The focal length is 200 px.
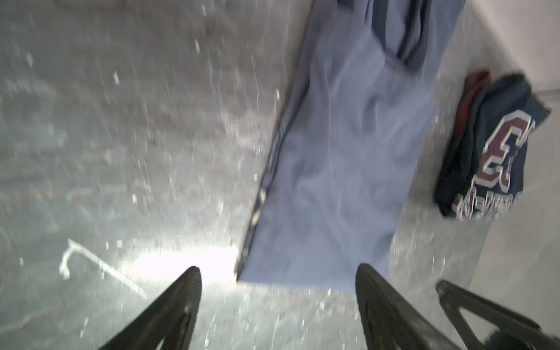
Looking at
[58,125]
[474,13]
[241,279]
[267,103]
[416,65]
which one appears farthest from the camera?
[474,13]

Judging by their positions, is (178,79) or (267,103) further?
(267,103)

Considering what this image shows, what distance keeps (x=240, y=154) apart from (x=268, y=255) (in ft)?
0.344

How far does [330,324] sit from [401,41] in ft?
1.178

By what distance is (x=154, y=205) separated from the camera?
0.154 metres

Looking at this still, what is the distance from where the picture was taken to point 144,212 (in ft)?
0.499

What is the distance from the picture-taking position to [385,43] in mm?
222

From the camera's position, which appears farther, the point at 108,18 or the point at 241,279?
the point at 241,279

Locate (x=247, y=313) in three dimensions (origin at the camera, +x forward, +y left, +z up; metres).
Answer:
(0.210, 0.035, -0.145)

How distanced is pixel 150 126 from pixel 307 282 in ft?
0.742

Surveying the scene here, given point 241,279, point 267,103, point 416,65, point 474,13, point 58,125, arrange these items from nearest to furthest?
point 58,125
point 267,103
point 241,279
point 416,65
point 474,13

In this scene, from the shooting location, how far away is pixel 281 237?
0.210m

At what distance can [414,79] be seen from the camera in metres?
0.252

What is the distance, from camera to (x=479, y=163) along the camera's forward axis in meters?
0.304

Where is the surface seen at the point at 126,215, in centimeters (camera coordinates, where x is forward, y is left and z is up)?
(14.7, 11.6, -3.3)

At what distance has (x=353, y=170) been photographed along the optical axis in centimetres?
22.9

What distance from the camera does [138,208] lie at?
0.492 feet

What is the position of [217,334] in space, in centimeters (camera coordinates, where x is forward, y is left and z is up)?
(19.9, 6.4, -15.7)

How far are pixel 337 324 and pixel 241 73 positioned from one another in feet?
1.085

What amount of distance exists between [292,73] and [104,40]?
0.454ft

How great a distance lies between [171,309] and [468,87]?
17.55 inches

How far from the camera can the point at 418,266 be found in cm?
35.8

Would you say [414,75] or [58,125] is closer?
[58,125]
